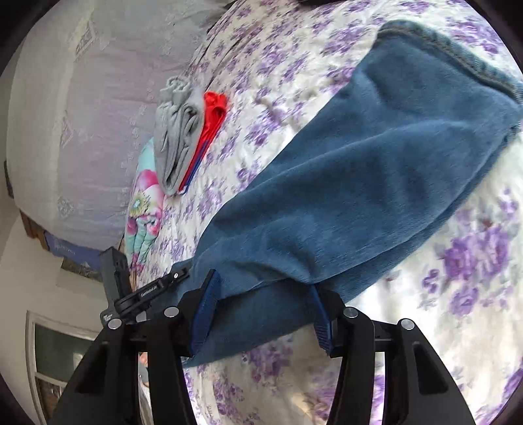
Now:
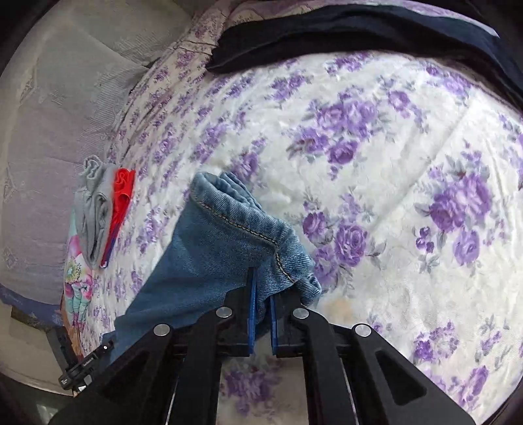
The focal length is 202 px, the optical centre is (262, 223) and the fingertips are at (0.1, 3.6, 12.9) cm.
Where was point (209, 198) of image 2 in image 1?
[414, 26]
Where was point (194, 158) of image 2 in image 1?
[327, 52]
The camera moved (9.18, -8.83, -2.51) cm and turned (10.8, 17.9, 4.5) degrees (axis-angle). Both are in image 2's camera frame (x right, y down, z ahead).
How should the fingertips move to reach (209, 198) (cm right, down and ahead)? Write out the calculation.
Match in image 1: (414, 26)
Lens distortion: too large to triangulate
Depth ≈ 11.6 cm
Right of the camera ≈ -3.2 cm
Down from the camera ≈ -1.4 cm
Offset = (right, down, depth) - fingertips = (-3.2, -1.4, 11.6) - (0.1, 3.6, 12.9) = (-3.3, -5.0, -1.3) cm
Would closing now pinch that exact spot? no
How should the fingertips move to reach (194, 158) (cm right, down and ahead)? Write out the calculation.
Match in image 1: (327, 52)
Lens distortion: too large to triangulate
Depth ≈ 23.7 cm
Right of the camera ≈ -8.8 cm
Down from the camera ≈ -8.3 cm
Offset = (right, down, depth) - fingertips = (-8.8, -8.3, 23.7) - (0.1, 3.6, 12.9) = (-8.9, -11.9, 10.8) cm
Would closing now pinch that exact spot? no
